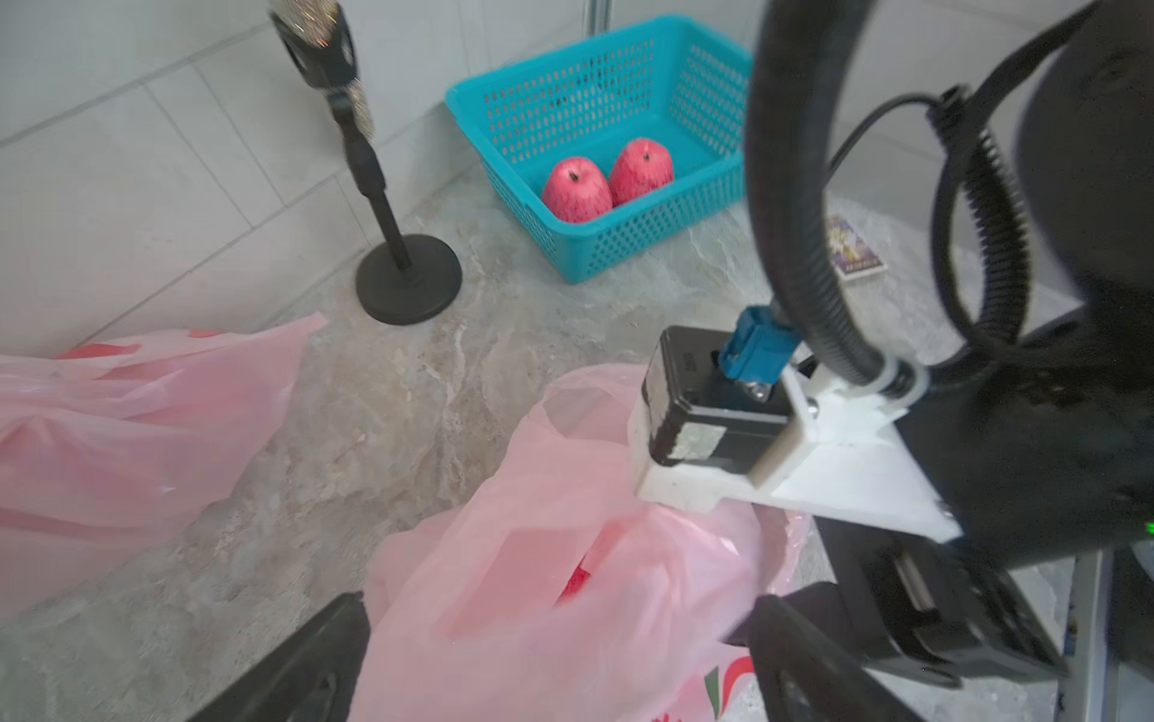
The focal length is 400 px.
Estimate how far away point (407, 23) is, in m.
0.40
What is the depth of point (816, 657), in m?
0.07
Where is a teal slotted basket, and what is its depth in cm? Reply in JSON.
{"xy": [655, 81], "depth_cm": 55.4}
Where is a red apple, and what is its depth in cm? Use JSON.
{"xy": [579, 199], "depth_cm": 41.2}
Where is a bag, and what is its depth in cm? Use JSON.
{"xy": [138, 422], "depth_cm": 24.1}
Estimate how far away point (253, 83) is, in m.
0.33
